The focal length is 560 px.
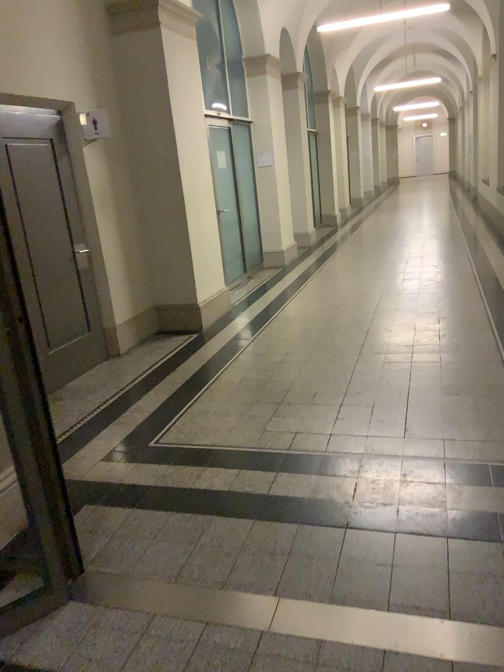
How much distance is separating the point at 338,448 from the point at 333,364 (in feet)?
4.23

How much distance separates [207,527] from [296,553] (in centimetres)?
44

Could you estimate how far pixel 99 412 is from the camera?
12.5ft

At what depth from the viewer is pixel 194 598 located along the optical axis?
2.04 metres

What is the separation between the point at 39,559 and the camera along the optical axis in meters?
2.22

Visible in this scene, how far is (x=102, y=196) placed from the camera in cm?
490

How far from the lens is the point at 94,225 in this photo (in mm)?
4789

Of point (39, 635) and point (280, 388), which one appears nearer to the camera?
point (39, 635)

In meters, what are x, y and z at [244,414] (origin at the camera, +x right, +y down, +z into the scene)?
(-0.04, 0.55, 3.58)

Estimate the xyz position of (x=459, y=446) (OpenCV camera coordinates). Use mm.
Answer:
(1076, 607, 2887)

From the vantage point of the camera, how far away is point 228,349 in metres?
4.88

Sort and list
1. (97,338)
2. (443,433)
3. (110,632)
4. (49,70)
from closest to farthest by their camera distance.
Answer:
(110,632)
(443,433)
(49,70)
(97,338)

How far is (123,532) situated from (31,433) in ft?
2.49

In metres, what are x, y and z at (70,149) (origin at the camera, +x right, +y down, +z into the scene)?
(-1.43, -1.43, 4.46)

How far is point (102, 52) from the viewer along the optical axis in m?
4.94

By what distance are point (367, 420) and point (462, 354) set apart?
125 cm

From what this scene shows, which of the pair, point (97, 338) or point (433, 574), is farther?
point (97, 338)

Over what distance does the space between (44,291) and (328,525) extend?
9.59 feet

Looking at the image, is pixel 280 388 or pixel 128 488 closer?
pixel 128 488

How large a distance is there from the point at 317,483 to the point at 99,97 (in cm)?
388

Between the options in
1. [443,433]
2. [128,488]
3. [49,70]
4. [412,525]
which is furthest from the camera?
[49,70]

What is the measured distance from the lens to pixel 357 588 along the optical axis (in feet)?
6.58

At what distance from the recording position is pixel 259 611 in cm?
196
